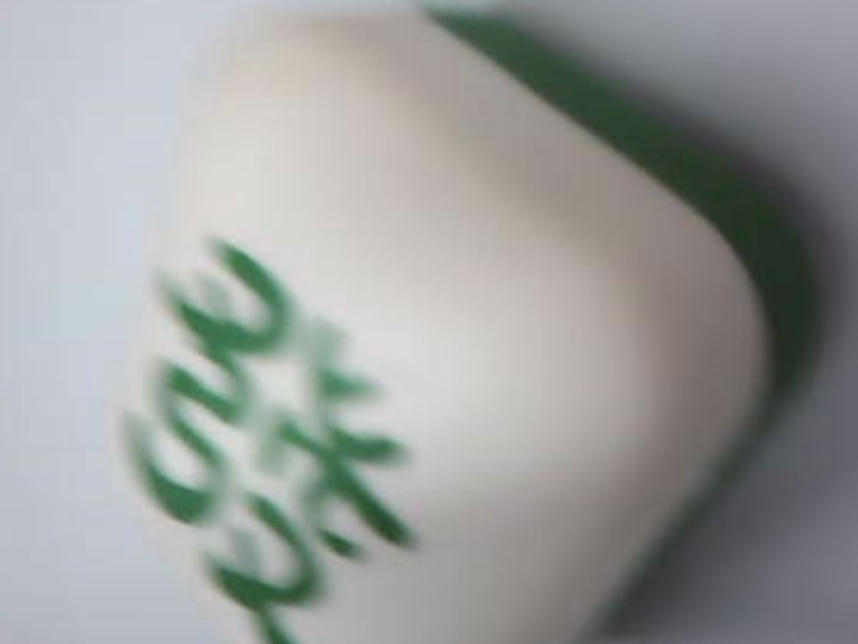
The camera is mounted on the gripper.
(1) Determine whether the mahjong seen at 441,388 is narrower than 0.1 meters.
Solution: Yes
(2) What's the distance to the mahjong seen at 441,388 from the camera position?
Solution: Approximately 119 millimeters.
